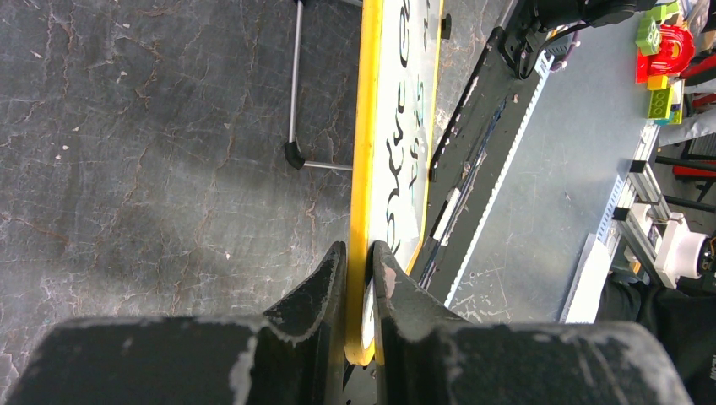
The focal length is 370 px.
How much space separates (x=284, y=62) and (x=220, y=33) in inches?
2.12

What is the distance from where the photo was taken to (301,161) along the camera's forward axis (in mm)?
328

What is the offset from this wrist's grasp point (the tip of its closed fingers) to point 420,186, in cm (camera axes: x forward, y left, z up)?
(14.6, -4.7, 3.3)

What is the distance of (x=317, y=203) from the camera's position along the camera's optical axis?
1.134 feet

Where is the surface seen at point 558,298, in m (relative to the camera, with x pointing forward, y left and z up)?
(0.653, -0.350, -0.170)

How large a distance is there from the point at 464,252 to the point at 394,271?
15.45 inches

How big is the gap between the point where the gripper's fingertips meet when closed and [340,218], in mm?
214

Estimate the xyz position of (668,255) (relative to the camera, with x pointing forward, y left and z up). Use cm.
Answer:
(86.8, -73.1, -12.4)

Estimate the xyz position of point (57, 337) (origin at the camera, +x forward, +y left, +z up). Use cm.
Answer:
(3.4, 2.9, -1.3)

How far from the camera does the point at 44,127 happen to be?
22.6 centimetres

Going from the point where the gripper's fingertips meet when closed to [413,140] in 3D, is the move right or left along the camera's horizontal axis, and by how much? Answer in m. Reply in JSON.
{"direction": "right", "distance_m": 0.033}

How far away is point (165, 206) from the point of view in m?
0.27

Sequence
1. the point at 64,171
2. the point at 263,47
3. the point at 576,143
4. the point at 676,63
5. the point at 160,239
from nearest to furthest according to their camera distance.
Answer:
the point at 64,171 < the point at 160,239 < the point at 263,47 < the point at 576,143 < the point at 676,63

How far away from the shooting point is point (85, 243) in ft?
0.81

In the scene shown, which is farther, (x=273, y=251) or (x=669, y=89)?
(x=669, y=89)

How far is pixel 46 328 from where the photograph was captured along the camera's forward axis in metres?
0.24

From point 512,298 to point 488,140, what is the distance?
10.06 inches

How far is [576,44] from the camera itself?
0.55 m

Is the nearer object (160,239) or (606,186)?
(160,239)

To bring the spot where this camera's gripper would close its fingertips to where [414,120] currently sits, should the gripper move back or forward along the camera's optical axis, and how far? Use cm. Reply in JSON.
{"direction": "forward", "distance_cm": 7.9}

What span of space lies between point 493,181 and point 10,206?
479mm

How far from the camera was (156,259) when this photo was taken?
27.2 cm

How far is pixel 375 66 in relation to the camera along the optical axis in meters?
0.12

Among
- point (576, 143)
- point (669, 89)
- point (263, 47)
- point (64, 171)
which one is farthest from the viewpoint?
point (669, 89)

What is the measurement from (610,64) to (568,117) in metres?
0.17

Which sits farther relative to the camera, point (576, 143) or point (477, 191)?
point (576, 143)

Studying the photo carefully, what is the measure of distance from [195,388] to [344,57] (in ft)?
1.13
